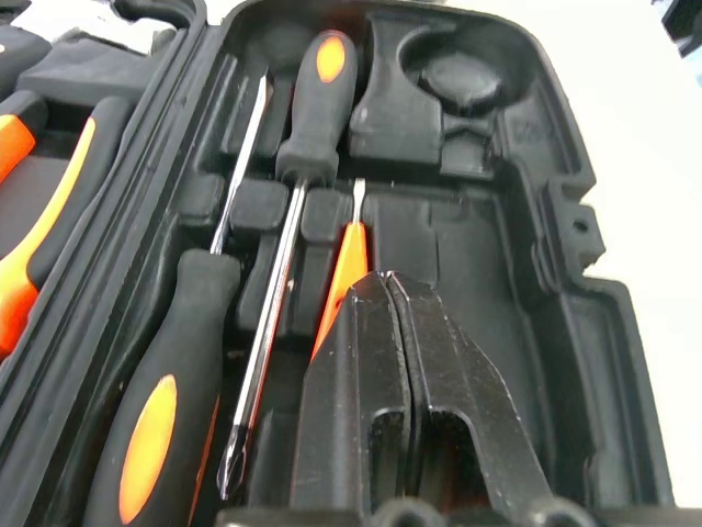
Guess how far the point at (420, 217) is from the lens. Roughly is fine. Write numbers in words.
fourteen centimetres
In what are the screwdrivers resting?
The screwdrivers are resting in a black molded case.
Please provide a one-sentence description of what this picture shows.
The picture shows a black gripper above an open black tool case on a white surface, with several screwdrivers and other orange-and-black handled tools inside the case.
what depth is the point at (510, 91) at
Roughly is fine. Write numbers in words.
nineteen centimetres
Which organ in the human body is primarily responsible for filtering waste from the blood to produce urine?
The kidney is the organ primarily responsible for filtering waste from the blood to produce urine.
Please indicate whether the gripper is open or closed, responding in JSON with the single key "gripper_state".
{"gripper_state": "closed"}
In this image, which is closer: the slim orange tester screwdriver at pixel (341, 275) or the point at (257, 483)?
the point at (257, 483)
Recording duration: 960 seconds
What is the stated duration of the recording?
The stated duration of the recording is 960 seconds.
